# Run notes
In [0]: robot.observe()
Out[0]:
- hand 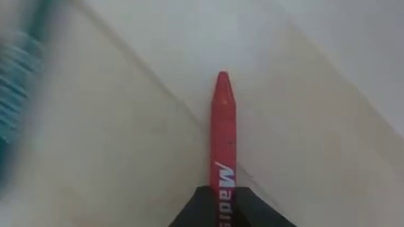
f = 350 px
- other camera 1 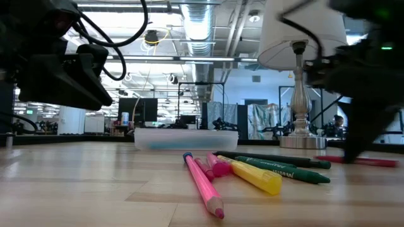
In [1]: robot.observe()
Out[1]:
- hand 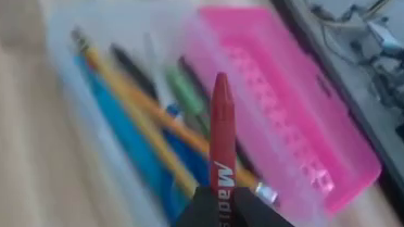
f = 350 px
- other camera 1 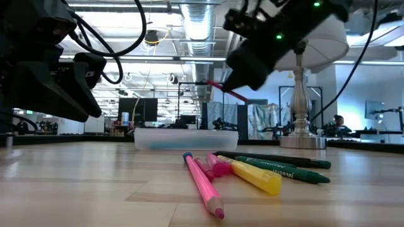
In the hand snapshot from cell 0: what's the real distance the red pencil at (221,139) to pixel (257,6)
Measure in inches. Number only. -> 1.7
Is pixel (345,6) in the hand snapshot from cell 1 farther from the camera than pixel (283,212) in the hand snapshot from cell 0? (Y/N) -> Y
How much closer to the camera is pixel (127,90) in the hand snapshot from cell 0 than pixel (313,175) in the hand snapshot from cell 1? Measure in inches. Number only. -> 8.7
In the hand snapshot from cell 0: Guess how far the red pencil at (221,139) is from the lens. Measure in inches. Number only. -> 4.1
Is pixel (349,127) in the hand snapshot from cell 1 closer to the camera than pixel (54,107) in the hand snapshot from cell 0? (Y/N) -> N
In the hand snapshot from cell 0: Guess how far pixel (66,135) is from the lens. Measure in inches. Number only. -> 4.3
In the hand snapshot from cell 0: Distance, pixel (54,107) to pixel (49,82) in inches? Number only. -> 0.3
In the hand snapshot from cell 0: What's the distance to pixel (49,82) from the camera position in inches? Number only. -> 4.3
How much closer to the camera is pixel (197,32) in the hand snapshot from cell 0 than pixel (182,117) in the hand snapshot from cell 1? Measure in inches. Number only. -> 5.8
